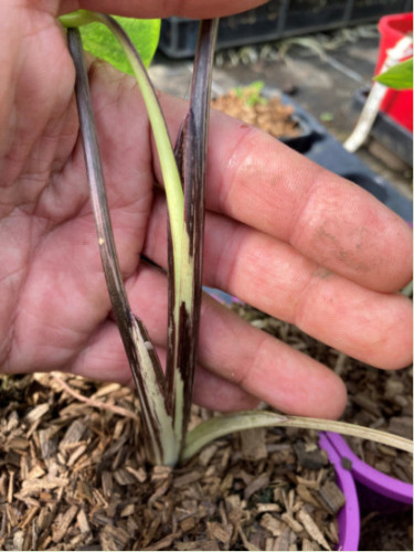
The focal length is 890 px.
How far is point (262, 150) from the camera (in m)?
0.278
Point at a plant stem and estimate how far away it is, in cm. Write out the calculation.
Location: (117, 290)
Edges: (67, 32), (163, 463)
Size in pixels = √((163 - 67)² + (463 - 32)²) = 442 px
Real size ≈ 13.0 cm
Depth = focal length · real size / size in pixels = 890 · 13.0 / 442 = 26.2 cm
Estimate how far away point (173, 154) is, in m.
0.257
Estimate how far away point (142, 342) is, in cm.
26.2
